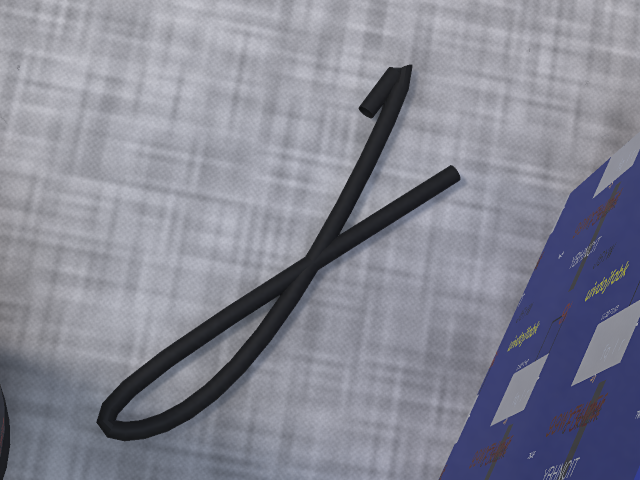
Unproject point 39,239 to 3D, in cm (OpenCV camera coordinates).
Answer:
(-9.5, 0.0, 52.6)

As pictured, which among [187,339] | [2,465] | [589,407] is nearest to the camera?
[589,407]

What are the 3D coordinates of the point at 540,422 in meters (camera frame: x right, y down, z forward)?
(0.059, 0.049, 0.417)

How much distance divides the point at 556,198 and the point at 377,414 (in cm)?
10.2

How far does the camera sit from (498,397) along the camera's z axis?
1.620 feet

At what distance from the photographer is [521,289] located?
54.7 cm

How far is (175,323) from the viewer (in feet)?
1.724

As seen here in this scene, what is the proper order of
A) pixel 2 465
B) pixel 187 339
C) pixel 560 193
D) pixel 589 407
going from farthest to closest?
1. pixel 560 193
2. pixel 187 339
3. pixel 2 465
4. pixel 589 407

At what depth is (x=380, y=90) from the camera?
55.0 centimetres

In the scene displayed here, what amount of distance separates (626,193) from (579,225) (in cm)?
4.9

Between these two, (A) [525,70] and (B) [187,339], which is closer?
(B) [187,339]

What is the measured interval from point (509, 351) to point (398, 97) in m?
0.100

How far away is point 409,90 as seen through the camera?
0.558 m

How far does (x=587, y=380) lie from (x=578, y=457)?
33mm

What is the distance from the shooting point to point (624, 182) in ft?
1.537

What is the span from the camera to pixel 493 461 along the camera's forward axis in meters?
0.452

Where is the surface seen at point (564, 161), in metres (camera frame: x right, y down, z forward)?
(0.088, -0.028, 0.561)

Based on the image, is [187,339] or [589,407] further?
[187,339]

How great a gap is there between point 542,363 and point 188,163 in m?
0.153

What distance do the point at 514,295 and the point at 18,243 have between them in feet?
0.564

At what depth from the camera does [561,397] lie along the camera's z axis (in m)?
0.408

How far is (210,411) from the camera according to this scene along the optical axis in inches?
20.48

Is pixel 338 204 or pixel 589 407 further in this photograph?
pixel 338 204
